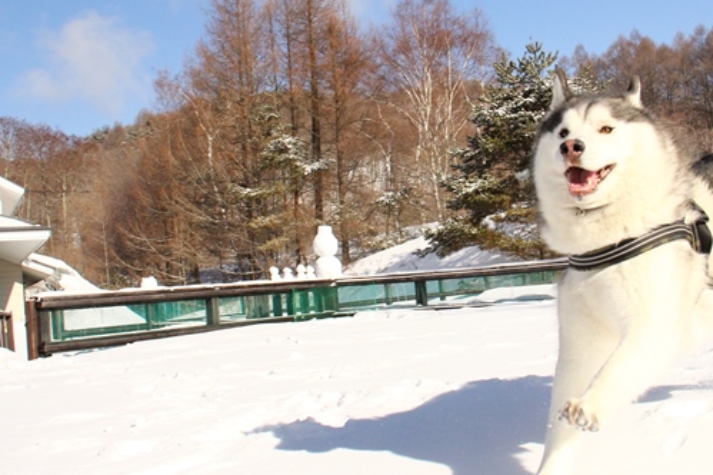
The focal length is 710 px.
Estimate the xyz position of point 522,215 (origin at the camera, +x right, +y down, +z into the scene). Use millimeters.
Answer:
(5710, -765, 23973)

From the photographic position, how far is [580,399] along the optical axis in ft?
7.60

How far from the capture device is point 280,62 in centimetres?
3258

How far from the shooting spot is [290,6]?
106 ft

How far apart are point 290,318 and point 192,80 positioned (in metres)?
21.1

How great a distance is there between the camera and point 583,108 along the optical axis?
293cm

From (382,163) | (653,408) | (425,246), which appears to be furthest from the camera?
(382,163)

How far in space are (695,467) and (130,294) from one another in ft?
36.2

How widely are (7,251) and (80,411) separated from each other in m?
18.1

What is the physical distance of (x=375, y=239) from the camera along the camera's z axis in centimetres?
3358

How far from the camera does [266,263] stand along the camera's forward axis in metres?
31.2

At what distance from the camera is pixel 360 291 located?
14575 mm

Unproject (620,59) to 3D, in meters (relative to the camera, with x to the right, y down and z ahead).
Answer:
(24.43, -16.45, 63.32)

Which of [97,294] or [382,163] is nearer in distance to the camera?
[97,294]

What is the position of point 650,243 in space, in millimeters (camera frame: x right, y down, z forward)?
(1151, 25, 2689)

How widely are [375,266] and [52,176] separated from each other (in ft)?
101

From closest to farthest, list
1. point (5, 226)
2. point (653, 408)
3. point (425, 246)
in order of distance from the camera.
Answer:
1. point (653, 408)
2. point (5, 226)
3. point (425, 246)

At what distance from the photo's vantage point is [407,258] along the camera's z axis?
31.0 metres

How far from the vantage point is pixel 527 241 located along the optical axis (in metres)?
24.5

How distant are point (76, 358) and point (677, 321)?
349 inches

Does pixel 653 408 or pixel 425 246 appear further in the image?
pixel 425 246

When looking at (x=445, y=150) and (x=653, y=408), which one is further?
(x=445, y=150)

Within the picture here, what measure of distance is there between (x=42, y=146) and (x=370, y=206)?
1201 inches
